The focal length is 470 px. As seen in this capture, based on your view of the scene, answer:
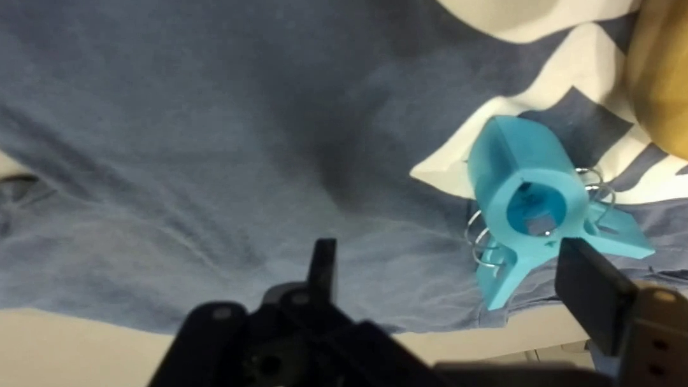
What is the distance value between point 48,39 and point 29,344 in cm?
24.2

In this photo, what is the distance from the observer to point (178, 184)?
160 mm

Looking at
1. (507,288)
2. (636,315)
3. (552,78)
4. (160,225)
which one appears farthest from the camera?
(507,288)

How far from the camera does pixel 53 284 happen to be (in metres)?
0.196

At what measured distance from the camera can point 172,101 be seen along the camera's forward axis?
0.130 meters

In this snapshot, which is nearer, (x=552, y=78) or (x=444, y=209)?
(x=552, y=78)

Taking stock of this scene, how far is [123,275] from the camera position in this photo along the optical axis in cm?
20.2

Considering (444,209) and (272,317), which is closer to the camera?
(272,317)

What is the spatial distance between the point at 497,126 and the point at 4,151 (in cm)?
14.5

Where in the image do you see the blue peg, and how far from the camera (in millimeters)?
[523,167], 140 millimeters

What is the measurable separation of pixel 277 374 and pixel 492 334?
315 mm

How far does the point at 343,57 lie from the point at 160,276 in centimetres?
13.8

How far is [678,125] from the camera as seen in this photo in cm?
14.4

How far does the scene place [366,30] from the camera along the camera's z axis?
0.117 meters

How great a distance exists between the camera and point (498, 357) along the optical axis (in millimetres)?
464

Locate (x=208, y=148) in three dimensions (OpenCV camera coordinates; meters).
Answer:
(-0.042, -0.014, 0.148)

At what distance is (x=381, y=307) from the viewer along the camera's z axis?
29.0 centimetres

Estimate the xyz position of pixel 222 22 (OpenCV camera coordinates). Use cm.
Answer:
(-2.9, -4.0, 11.1)
